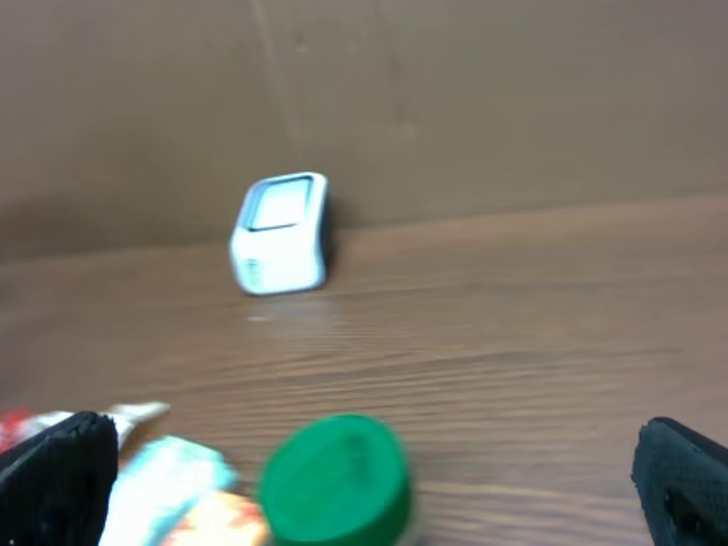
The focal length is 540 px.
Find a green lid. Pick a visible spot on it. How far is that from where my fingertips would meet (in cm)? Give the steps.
Where the fingertips would meet: pixel (377, 442), depth ≈ 9.5 cm
Green lid: pixel (338, 490), depth ≈ 22.1 cm
Ahead = object depth − fingertip depth = 22.1 − 9.5 = 12.6 cm
Right of the fingertips ≈ -1.7 cm
Down from the fingertips ≈ 6.6 cm
Total distance = √(ahead² + right² + down²) = √(12.6² + (-1.7)² + 6.6²) = 14.3 cm
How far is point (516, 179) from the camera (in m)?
0.606
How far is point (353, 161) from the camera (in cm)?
65.4
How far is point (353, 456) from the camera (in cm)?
23.4
